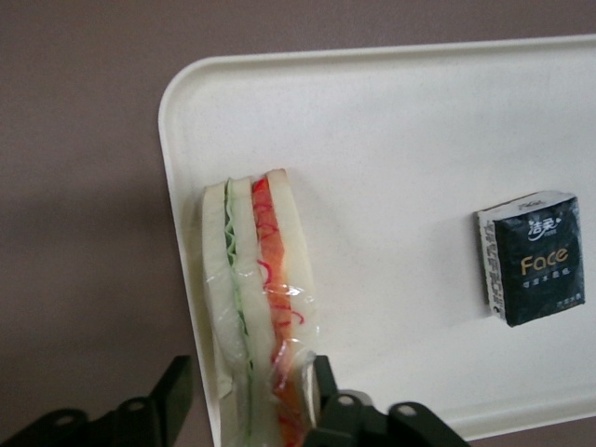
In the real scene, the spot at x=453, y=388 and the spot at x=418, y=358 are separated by 0.040 m, point to point.
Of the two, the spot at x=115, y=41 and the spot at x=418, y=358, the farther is the spot at x=418, y=358.
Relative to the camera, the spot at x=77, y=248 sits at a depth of 0.205 m.
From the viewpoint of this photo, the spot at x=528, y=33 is 0.216 m away.
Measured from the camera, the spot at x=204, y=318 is 0.222 m away.
